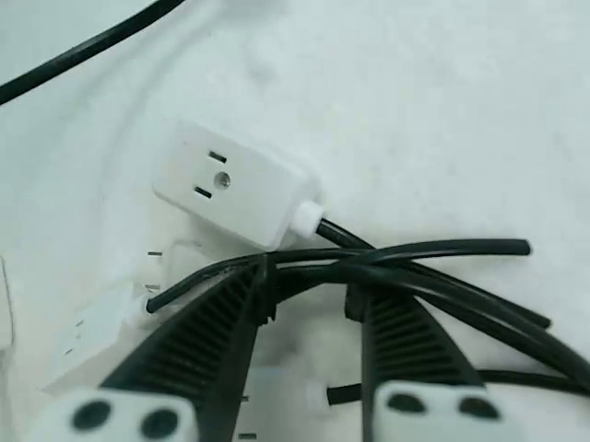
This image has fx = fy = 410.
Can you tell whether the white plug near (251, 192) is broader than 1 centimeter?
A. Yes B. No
A
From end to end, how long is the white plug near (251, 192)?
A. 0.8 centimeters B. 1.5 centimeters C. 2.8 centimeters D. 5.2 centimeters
D
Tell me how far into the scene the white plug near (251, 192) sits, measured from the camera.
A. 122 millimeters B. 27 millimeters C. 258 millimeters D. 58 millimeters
A
